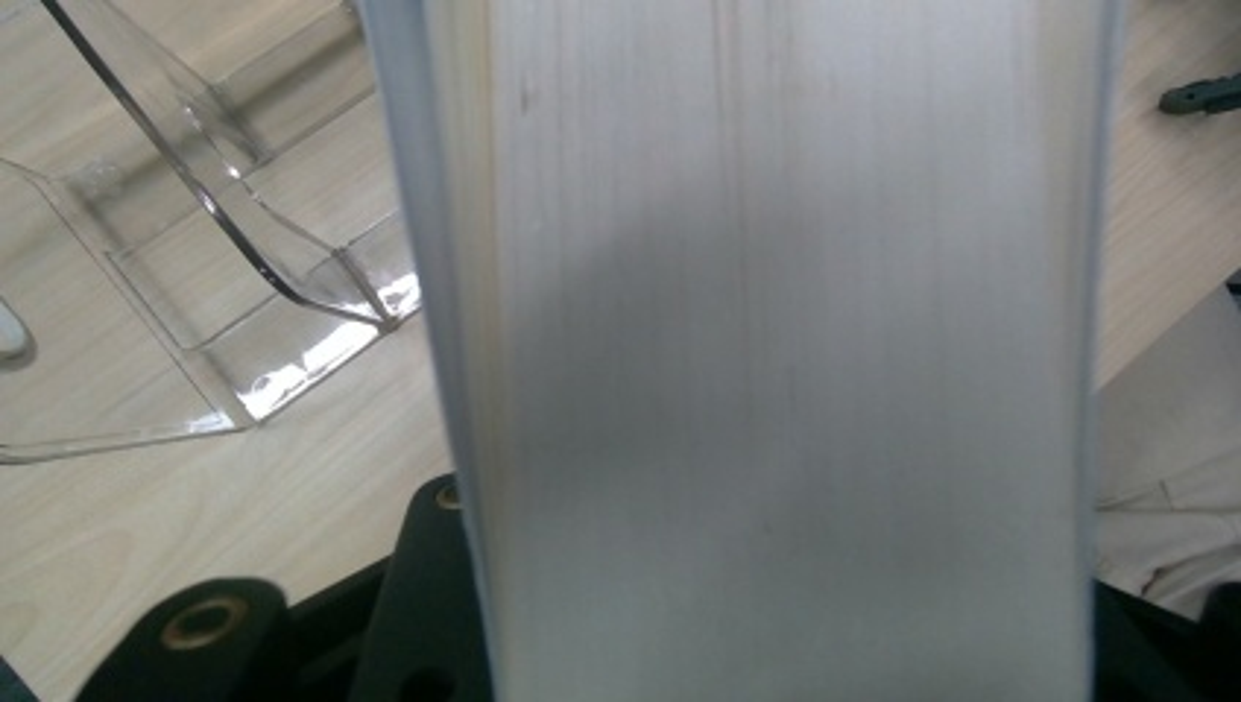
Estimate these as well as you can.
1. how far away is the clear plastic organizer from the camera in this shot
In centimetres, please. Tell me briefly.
Somewhere near 30.2 cm.
